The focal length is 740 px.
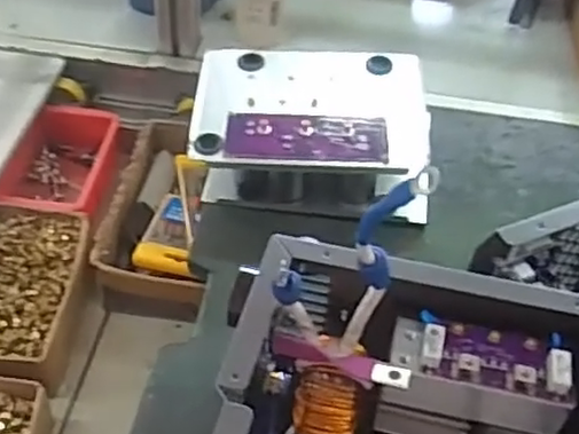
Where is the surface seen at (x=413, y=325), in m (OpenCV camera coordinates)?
(0.071, 0.064, 0.429)

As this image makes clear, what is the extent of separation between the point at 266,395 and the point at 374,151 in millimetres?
236

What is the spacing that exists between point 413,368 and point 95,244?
1.168 ft

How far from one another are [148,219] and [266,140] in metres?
0.158

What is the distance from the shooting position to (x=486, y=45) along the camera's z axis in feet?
2.976

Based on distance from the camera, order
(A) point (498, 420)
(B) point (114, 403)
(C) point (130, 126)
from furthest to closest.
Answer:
(C) point (130, 126), (B) point (114, 403), (A) point (498, 420)

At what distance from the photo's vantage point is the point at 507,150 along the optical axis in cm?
72.3

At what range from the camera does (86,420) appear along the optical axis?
23.45 inches

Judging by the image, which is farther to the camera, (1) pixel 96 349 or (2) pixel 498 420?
(1) pixel 96 349

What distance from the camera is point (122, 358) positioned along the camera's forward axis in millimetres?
639

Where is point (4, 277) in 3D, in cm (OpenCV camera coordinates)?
(-25.2, 5.4, 64.3)

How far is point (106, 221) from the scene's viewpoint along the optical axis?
0.674 meters

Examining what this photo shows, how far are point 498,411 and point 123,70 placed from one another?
567mm

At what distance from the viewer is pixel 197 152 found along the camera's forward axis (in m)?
0.624

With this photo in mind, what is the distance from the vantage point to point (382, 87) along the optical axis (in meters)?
0.674

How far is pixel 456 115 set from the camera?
759mm

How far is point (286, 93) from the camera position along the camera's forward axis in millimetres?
672

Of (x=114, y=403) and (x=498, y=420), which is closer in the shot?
(x=498, y=420)

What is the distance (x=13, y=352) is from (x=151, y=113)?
331 millimetres

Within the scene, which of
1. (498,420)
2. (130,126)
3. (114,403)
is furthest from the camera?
(130,126)

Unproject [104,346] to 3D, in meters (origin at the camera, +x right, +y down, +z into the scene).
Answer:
(-0.164, 0.116, 0.647)

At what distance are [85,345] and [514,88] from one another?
0.582 m
